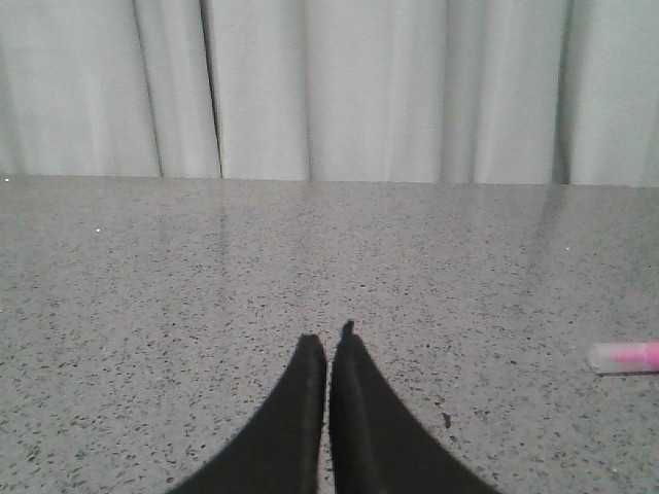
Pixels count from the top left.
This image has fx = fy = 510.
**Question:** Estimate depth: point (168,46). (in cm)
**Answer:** 56.9 centimetres

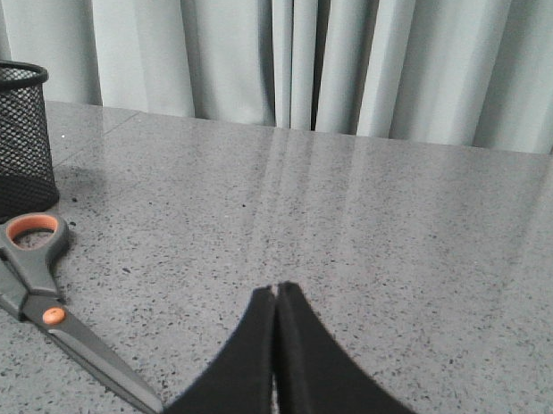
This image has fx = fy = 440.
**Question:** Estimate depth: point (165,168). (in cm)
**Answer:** 43.0 centimetres

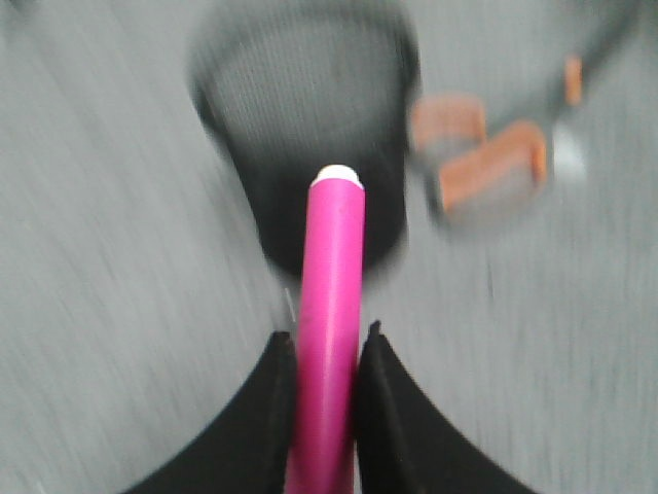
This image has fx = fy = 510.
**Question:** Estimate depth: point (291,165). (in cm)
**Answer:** 21.3 centimetres

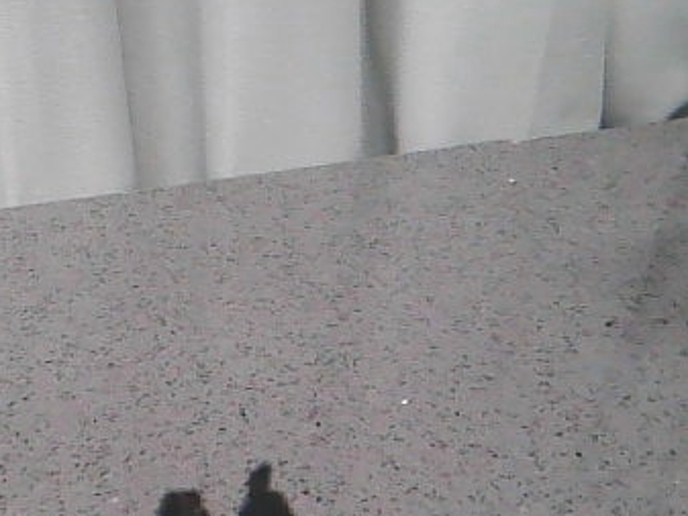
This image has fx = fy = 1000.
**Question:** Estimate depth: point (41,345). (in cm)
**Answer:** 41.6 centimetres

